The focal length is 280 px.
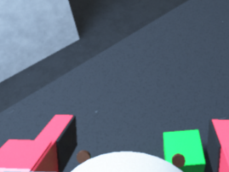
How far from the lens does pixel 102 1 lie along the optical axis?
1800 mm

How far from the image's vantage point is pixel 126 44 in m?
0.472

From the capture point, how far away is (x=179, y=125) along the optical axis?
35.7cm

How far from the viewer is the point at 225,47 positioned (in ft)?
1.430

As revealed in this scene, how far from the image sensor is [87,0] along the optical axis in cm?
182.8

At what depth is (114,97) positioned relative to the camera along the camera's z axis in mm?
402

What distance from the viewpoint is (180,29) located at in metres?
0.480

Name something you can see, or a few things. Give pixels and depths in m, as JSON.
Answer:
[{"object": "cube", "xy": [188, 149], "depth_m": 0.293}]

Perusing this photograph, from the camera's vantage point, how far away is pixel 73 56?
4.877 ft
